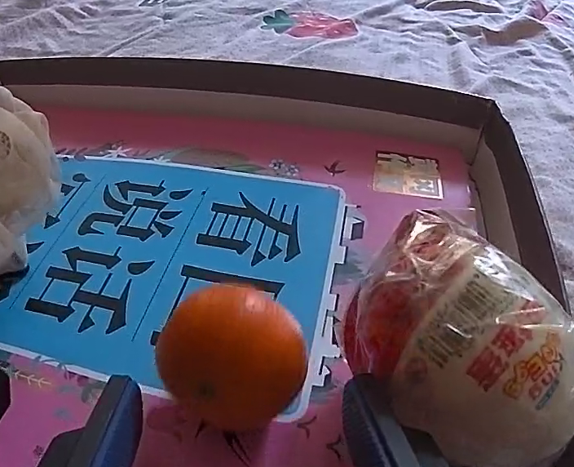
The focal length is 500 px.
So which is further, the tray located at [505, 144] or the noodle cup located at [472, 349]? The tray.
Need depth of the surface at [538, 286] from the camera. Report lengths in m. Roughly is fine. Around 0.11 m.
Depth of the surface at [540, 141] from the viewer? Report lengths in m. Roughly is fine. Around 0.27 m.
Tell me how far into the scene the surface at [36, 276] sits, measured from the camera. Report lengths in m. Roughly is fine. Around 0.17 m.
Tell me the distance from the camera to the surface at [562, 380]. Report lengths in m. Roughly is fine. Around 0.10 m.
Compute the depth of the surface at [339, 267] in camera coordinates. Report lengths in m. Roughly is fine. Around 0.18 m.
Compared with the surface at [143, 143], is the surface at [479, 209] closer to the camera? Yep.
